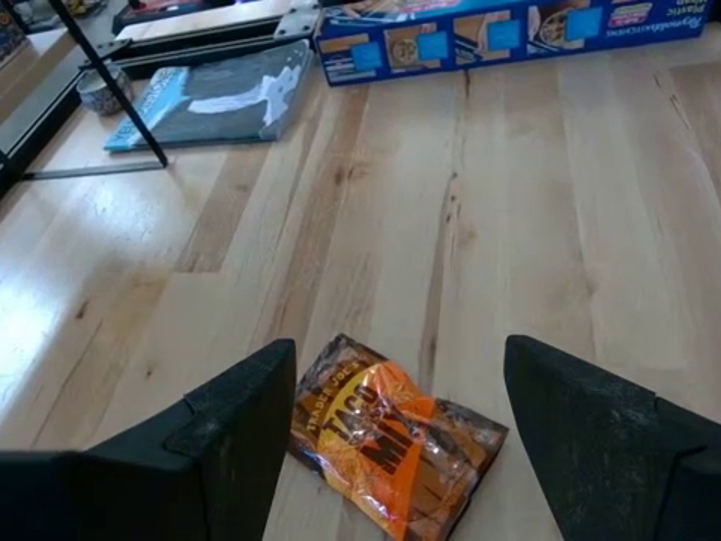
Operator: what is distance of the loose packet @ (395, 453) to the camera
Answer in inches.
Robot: ~9.9 inches
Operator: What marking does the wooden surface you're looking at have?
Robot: It has visible wood grain with darker streaks and small knots.
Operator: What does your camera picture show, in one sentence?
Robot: It shows my open gripper over a wooden surface with an orange and brown seasoning packet between its fingers and a few household items in the background.
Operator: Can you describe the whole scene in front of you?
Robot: A shiny packet of Trader Joe's taco mix lies on a light wooden surface between my two dark gripper fingers. Behind it are a blue Reynolds Kitchens plastic wrap box, a flat item with a dark grey and light blue cover, and a small round patterned object. A black metal frame stands at the upper left.
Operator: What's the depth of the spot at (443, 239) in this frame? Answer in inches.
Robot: ~14.0 inches
